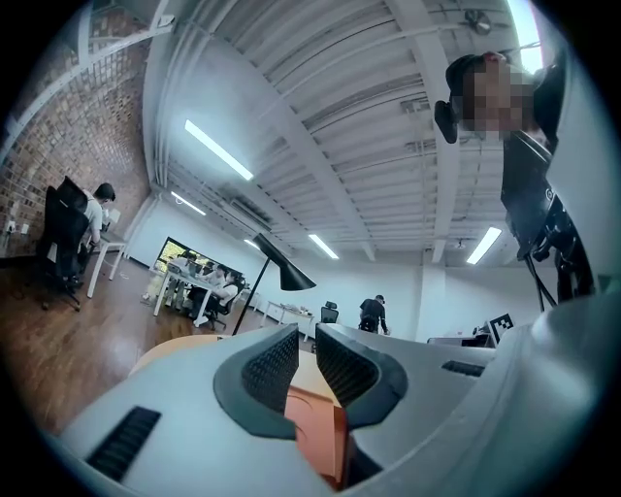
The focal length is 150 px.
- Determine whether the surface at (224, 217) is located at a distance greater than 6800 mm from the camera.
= no
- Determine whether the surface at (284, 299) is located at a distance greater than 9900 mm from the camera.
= no
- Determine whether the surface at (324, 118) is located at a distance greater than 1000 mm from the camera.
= yes
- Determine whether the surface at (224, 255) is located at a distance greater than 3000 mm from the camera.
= yes
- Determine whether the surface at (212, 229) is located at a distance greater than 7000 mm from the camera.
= no
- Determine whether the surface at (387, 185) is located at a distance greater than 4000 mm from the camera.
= no
